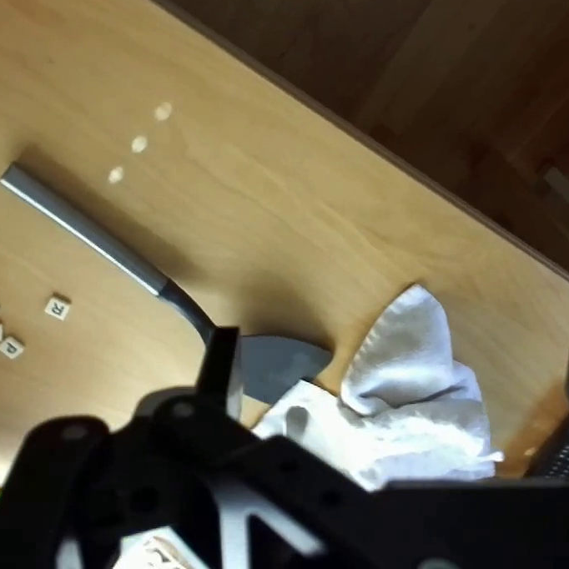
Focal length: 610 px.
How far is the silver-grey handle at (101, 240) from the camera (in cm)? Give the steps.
True size ≈ 15.5 cm
Endpoints: (6, 171), (163, 286)
Apparent size = √((163 − 6)² + (286 − 171)²) = 195 px
Depth = focal length × true size / apparent size = 610 × 15.5 / 195 = 48.5 cm
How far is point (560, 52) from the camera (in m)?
1.231
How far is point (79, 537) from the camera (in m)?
0.092
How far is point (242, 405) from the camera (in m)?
0.641
